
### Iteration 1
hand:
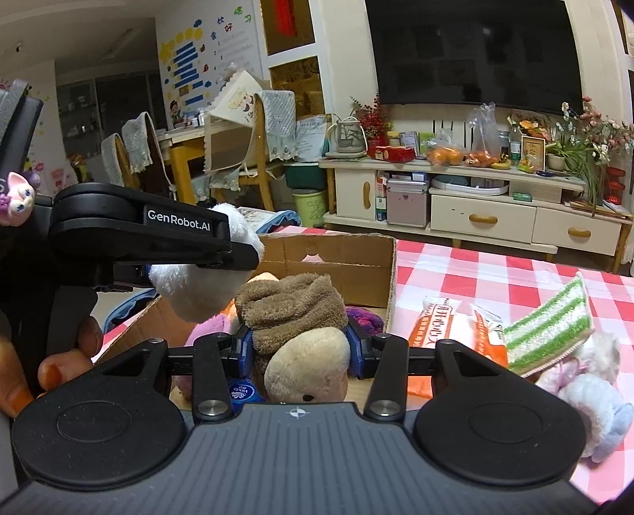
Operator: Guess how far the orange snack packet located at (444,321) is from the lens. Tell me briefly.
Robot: Its depth is about 217 mm.
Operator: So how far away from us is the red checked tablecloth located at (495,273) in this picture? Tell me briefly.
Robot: 381 mm.

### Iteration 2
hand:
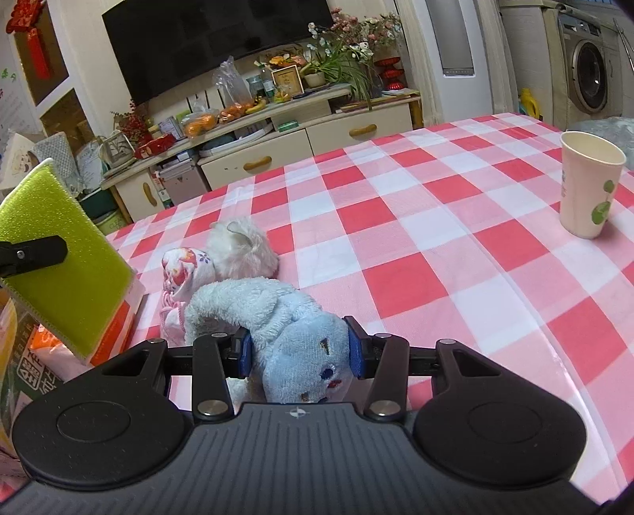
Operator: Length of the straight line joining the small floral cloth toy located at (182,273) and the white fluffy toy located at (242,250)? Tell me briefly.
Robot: About 52 mm apart.

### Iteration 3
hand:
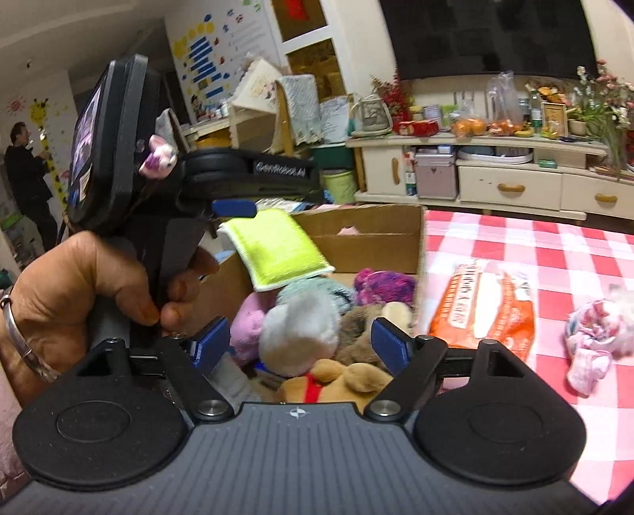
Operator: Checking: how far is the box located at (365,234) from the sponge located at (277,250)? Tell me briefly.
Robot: Looks like 120 mm.
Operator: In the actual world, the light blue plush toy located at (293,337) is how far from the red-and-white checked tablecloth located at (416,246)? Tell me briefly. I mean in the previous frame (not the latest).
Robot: Close to 167 mm.
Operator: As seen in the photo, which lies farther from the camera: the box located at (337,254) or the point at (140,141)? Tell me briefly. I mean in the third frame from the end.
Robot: the point at (140,141)
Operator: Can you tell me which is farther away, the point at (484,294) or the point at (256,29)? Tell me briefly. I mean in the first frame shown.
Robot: The farther one is the point at (256,29).
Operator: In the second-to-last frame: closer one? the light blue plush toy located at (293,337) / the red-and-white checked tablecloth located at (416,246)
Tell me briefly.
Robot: The light blue plush toy is nearer.
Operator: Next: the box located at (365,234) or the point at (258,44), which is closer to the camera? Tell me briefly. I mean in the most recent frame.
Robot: The box located at (365,234) is closer.
